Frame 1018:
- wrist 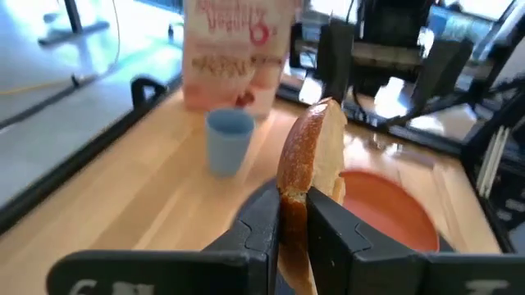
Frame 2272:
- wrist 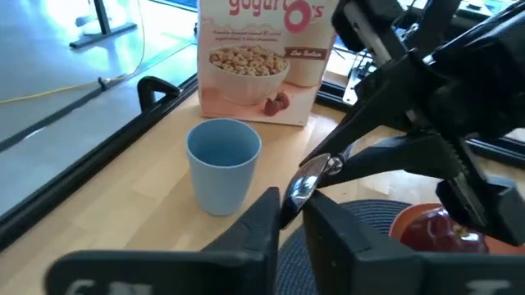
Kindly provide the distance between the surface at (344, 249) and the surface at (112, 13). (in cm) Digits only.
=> 363.0
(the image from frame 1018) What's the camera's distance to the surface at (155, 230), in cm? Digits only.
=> 36.5
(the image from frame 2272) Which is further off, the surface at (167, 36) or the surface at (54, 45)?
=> surface at (167, 36)
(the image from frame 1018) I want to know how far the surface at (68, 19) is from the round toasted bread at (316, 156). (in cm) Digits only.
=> 345.0
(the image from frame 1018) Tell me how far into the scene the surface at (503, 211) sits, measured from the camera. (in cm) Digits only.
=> 68.9
